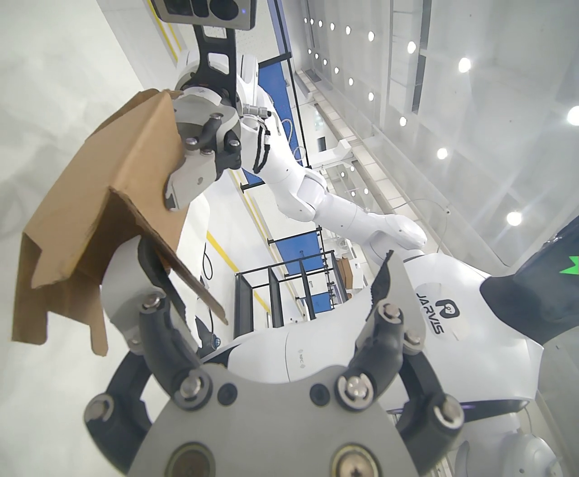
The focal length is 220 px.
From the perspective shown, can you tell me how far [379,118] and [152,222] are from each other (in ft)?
20.334

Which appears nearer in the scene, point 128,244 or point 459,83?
point 128,244

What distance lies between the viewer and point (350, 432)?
0.164ft

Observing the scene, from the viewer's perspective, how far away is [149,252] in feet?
0.322

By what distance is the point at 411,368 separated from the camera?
0.239 ft

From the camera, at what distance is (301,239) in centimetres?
391.3

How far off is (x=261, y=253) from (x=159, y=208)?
3.430m

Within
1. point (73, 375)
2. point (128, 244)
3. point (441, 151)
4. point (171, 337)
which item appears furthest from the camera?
point (441, 151)

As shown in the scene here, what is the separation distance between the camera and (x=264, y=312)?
295.1 cm

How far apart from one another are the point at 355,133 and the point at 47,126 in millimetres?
6726

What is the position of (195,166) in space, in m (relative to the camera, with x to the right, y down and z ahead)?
(-0.054, -0.050, 0.143)

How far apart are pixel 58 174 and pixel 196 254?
0.330 m

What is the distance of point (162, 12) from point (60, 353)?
30.9cm

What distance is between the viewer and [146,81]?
5.063 ft

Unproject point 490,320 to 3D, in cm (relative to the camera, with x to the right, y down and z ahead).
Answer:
(34.2, 12.6, 32.4)

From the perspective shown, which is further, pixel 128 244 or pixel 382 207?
pixel 382 207

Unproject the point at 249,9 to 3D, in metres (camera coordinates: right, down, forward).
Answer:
(-0.017, -0.146, 0.125)

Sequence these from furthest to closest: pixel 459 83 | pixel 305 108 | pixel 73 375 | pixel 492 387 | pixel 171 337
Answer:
pixel 305 108 → pixel 459 83 → pixel 492 387 → pixel 73 375 → pixel 171 337

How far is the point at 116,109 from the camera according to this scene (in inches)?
14.17

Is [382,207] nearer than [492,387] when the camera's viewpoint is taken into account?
No

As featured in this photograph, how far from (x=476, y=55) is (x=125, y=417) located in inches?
171.73

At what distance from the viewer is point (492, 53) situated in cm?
230.2

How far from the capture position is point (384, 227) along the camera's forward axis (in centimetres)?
54.4
